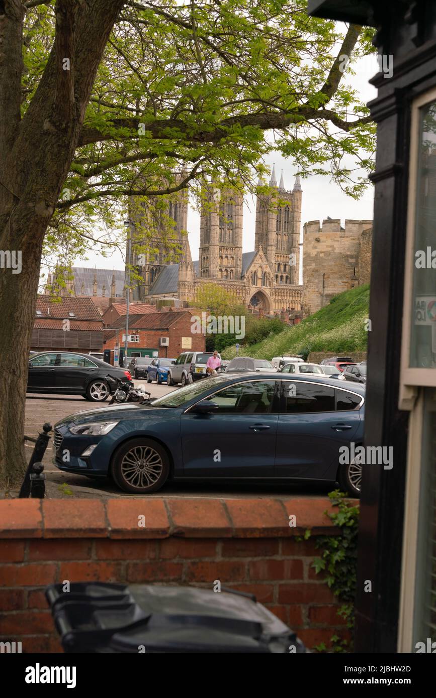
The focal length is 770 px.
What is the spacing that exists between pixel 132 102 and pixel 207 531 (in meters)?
11.3

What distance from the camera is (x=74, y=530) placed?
139 inches

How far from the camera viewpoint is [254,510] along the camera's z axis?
3.84 m

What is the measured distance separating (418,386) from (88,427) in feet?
22.4

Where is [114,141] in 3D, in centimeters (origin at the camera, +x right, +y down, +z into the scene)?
(-187, -377, 1398)

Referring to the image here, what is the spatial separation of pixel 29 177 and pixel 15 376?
199 cm

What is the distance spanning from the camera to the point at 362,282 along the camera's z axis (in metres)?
71.3

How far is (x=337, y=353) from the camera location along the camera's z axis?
51844 mm

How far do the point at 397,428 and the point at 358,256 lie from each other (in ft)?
231

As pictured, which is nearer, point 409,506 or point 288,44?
point 409,506

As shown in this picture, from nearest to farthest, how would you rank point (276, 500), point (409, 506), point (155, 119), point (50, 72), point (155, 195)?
1. point (409, 506)
2. point (276, 500)
3. point (50, 72)
4. point (155, 119)
5. point (155, 195)

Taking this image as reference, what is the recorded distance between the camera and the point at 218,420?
9.75 meters

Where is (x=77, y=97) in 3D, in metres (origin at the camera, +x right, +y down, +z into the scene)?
(-1.31, -2.35, 7.20)

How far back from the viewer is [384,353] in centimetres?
341

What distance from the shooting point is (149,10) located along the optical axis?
12.0m

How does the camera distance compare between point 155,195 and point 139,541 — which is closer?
point 139,541

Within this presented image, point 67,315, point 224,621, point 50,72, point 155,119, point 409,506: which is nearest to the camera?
point 224,621

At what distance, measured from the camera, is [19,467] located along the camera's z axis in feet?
25.5

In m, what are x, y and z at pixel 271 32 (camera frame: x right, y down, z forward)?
(0.87, -5.16, 12.58)

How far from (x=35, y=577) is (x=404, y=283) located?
2120 millimetres

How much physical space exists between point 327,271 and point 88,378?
1926 inches

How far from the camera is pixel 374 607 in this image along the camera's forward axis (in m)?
3.38

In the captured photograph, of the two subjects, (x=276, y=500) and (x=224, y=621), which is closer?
(x=224, y=621)
